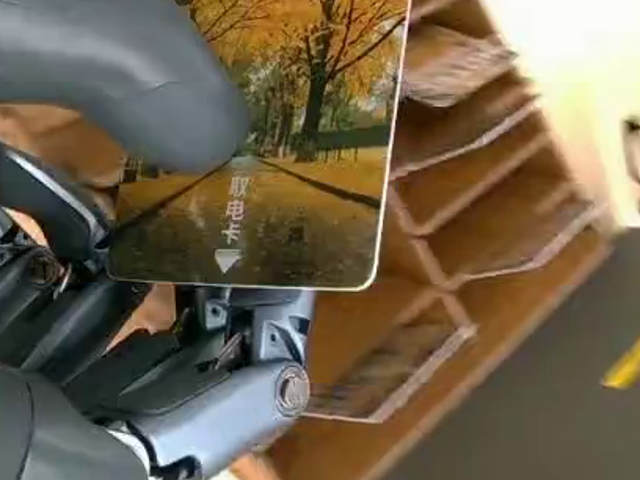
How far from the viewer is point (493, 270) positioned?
0.28 meters

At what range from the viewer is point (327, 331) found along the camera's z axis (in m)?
0.28

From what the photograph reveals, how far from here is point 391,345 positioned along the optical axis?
0.26m

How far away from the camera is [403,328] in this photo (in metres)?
0.27

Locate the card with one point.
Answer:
(287, 77)

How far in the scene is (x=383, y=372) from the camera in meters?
0.24

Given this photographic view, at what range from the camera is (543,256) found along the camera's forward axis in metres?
0.27

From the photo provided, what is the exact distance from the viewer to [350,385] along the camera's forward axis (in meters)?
0.25
